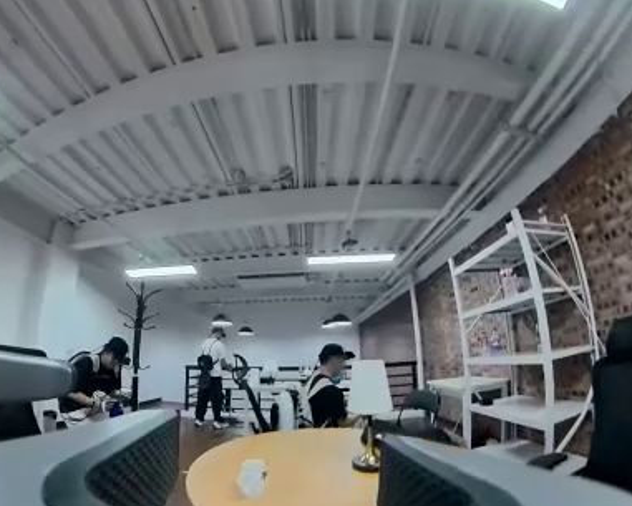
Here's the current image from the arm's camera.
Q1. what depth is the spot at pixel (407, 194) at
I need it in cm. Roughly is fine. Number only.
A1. 280

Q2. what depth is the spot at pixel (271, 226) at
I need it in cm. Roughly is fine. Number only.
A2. 353

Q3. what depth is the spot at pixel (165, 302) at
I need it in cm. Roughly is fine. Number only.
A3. 487

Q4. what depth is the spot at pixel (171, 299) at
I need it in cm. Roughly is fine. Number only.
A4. 499

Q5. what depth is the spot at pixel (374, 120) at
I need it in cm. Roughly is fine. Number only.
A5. 205

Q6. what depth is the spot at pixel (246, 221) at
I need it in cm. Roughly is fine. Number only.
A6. 269

